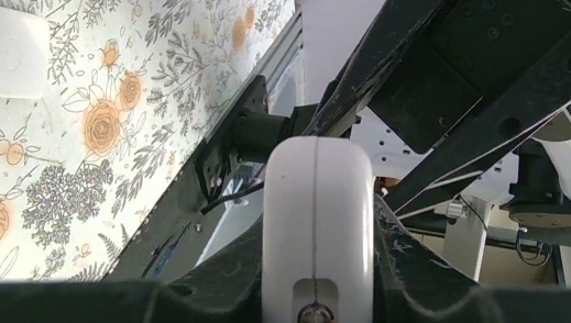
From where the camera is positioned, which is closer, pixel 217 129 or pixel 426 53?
pixel 426 53

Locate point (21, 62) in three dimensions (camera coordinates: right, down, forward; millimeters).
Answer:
(-149, -57, 284)

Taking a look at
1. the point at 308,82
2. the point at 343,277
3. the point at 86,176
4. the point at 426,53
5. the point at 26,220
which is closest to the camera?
the point at 343,277

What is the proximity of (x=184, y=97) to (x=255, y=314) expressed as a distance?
427 mm

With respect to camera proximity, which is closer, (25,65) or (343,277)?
(343,277)

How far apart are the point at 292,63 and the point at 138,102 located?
0.437 meters

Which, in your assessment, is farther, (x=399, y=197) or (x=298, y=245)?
(x=399, y=197)

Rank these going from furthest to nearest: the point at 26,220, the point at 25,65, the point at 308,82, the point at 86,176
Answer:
the point at 308,82, the point at 86,176, the point at 26,220, the point at 25,65

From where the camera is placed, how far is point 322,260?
6.7 cm

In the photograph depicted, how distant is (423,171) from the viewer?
181mm

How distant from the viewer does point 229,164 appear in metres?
0.579

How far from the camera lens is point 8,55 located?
0.903ft

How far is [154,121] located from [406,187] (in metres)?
0.303

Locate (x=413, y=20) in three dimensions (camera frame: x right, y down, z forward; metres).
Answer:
(0.050, -0.055, 0.179)

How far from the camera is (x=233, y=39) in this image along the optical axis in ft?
1.859

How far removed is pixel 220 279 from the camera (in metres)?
0.082

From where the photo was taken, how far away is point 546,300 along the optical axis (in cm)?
3.2

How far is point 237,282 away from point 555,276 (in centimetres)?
553.2

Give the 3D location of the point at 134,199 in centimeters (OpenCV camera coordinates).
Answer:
(-12.7, 3.2, 42.2)

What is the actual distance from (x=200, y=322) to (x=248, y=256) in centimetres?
5.0

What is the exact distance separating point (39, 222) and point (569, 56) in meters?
0.316

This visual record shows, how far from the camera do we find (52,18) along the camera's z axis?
12.00 inches

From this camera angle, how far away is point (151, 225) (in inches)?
17.88
